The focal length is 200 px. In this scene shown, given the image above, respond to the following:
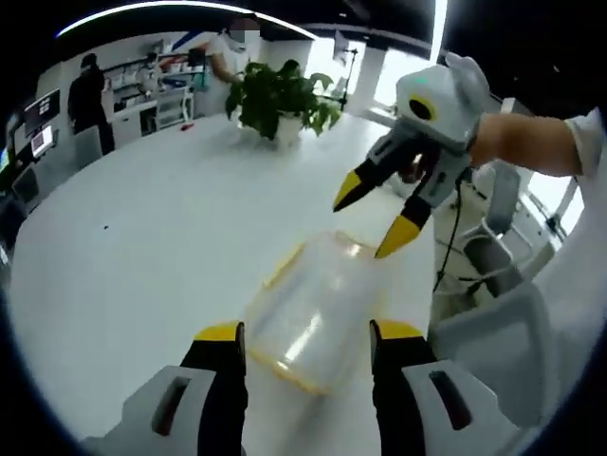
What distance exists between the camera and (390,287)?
28.8cm

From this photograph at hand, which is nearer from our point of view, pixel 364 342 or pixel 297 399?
pixel 297 399

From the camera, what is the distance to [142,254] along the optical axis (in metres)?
0.24

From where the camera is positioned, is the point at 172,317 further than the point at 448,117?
Yes

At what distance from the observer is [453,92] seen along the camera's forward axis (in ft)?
0.31

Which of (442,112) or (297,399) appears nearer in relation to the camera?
(442,112)

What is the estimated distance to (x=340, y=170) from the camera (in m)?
0.57

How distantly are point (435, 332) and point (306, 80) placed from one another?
28.00 inches

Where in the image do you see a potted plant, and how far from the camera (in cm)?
(280,95), 49.7 cm

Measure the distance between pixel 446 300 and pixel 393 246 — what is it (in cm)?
141.4

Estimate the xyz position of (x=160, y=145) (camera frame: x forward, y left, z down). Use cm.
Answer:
(55.7, 55.4, -30.9)

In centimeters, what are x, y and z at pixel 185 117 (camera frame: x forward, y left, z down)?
(210.0, 171.5, -154.2)

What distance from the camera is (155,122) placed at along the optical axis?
1.76m

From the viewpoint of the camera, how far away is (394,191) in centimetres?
53.7

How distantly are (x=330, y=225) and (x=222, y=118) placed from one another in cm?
92.5

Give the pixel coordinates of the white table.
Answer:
[142,246]

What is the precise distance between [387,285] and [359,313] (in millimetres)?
72

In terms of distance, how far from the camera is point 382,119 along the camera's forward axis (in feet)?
9.71

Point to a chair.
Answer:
[494, 256]

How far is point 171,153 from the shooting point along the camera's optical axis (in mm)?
514

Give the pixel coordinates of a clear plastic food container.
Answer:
(317, 313)
